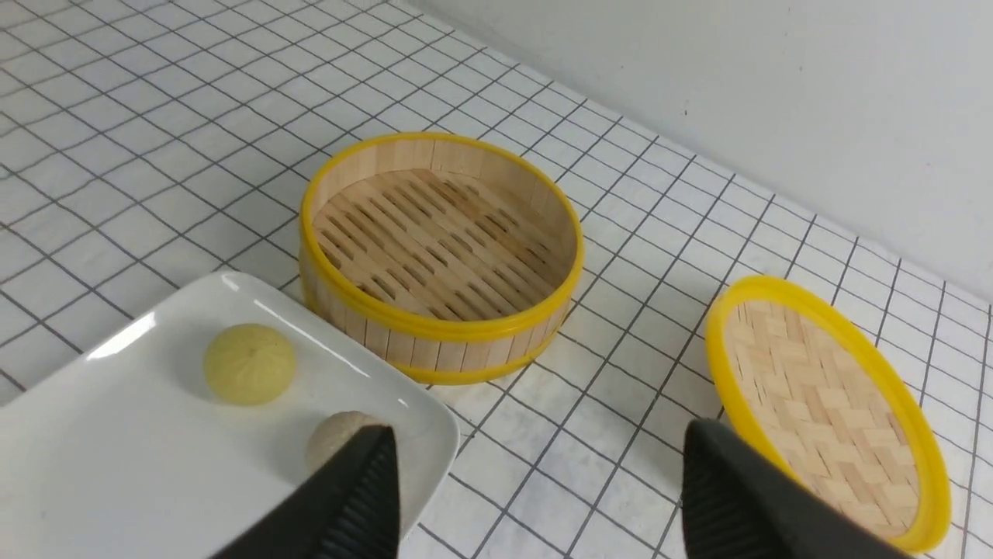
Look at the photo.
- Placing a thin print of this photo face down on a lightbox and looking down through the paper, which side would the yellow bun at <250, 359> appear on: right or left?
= right
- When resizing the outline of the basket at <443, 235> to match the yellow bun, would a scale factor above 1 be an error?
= yes
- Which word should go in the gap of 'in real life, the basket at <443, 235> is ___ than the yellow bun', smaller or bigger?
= bigger
